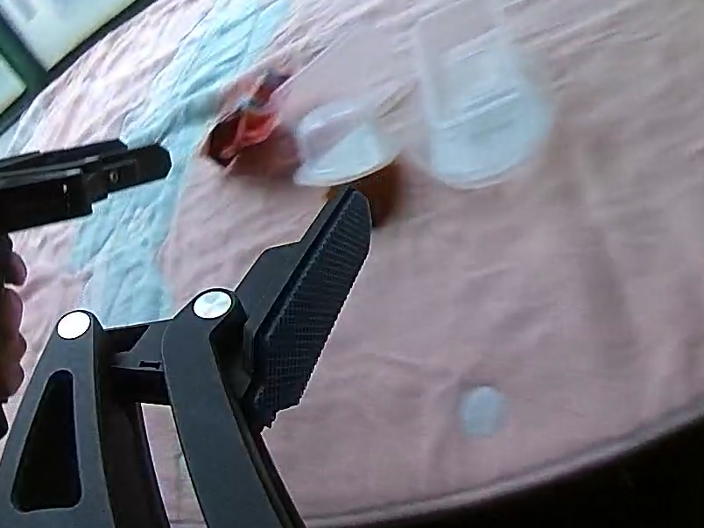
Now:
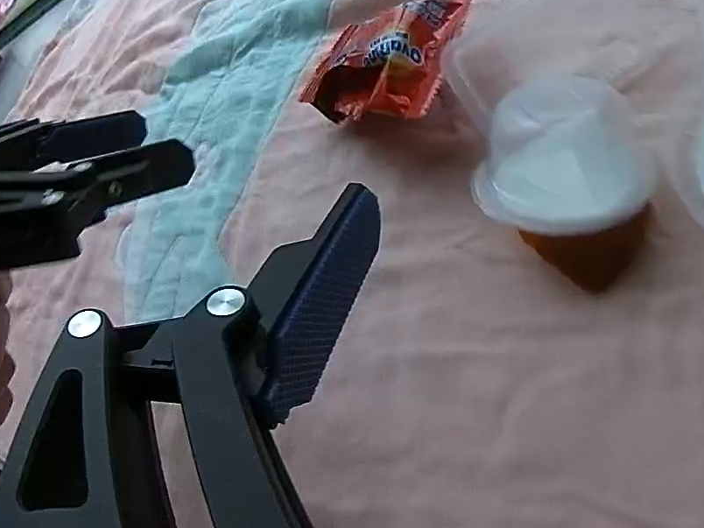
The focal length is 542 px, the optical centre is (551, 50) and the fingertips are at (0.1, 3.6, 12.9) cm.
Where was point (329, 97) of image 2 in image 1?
[216, 150]
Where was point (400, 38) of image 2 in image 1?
[252, 97]
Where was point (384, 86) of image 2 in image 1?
[243, 128]
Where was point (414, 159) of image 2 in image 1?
[272, 179]
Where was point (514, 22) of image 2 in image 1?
[324, 81]
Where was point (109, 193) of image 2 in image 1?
[109, 179]
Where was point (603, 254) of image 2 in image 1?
[376, 204]
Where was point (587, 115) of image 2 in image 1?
[361, 128]
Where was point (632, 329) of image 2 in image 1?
[394, 243]
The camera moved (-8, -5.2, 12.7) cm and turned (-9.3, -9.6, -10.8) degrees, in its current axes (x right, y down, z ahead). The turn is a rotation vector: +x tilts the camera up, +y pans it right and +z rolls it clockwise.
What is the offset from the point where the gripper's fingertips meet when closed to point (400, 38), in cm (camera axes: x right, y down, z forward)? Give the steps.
In image 1: (252, 97)
Lens distortion: significant, but it mostly cancels in the depth
Corrected for the turn = (252, 97) rotated by (9.3, 9.6, 10.8) degrees = (364, -36)
Shift in y = -36 - 38 = -74 px
Pixels from centre = -36 - 50 = -86 px
Depth = (focal length * move down - pixels from centre * move ahead) / shift = (542 * (-5.2) - (-86) * 12.7) / (-74) = (-2818.4 - (-1092.2)) / (-74) = -1726.2 / (-74) = 23.3 cm
Right of the camera ~ -6.7 cm
Down from the camera ~ -0.5 cm
From the fingertips = (right, down, depth) - fingertips = (-6.7, -0.5, 23.3) - (0.1, 3.6, 12.9) = (-6.8, -4.1, 10.4) cm
Would the fingertips close on that exact spot? no
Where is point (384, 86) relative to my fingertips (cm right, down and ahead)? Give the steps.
In image 1: (243, 128)
Lens distortion: significant, but it mostly cancels in the depth
Corrected for the turn = (243, 128) rotated by (9.3, 9.6, 10.8) degrees = (353, -9)
Shift in y = -9 - 86 = -95 px
Pixels from centre = -9 - 50 = -59 px
Depth = (focal length * move down - pixels from centre * move ahead) / shift = (542 * (-5.2) - (-59) * 12.7) / (-95) = (-2818.4 - (-749.3)) / (-95) = -2069.1 / (-95) = 21.8 cm
Right of the camera ~ -7.0 cm
Down from the camera ~ 1.5 cm
From the fingertips = (right, down, depth) - fingertips = (-7.0, 1.5, 21.8) - (0.1, 3.6, 12.9) = (-7.1, -2.1, 8.9) cm
Would the fingertips close on that exact spot? no
